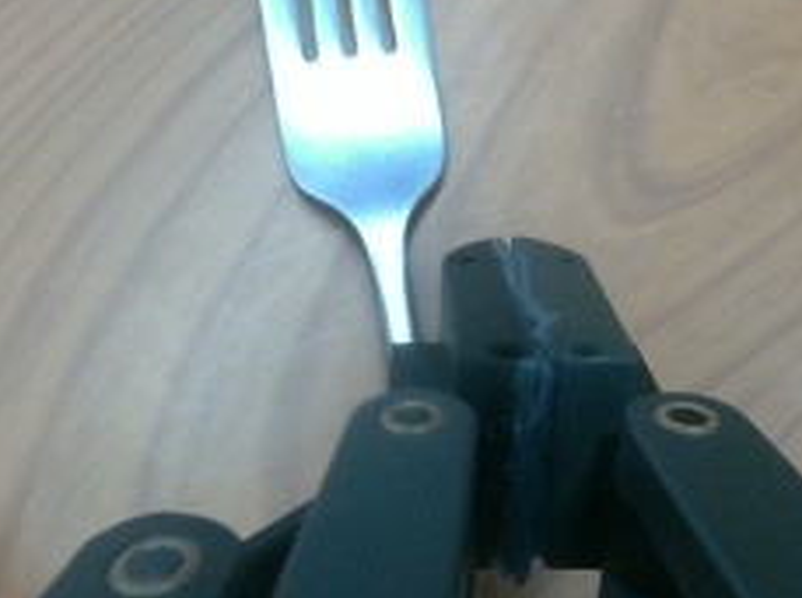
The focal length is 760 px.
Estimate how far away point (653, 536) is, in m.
0.072
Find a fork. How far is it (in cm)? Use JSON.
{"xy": [351, 117], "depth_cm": 11.2}
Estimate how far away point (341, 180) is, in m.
0.111
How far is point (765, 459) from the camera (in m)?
0.073
